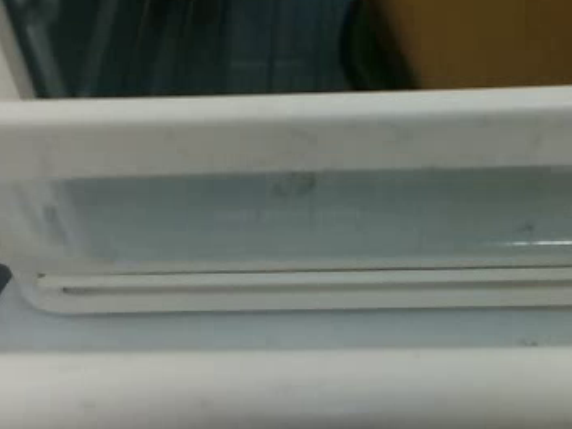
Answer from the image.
The extra depth of point column 208, row 50 over point column 376, row 18 is one hundred fifty-three millimetres.
Point column 457, row 329 and point column 44, row 288 are one hundred eighty millimetres apart.
Point column 550, row 26 is at a depth of three hundred ninety-one millimetres.
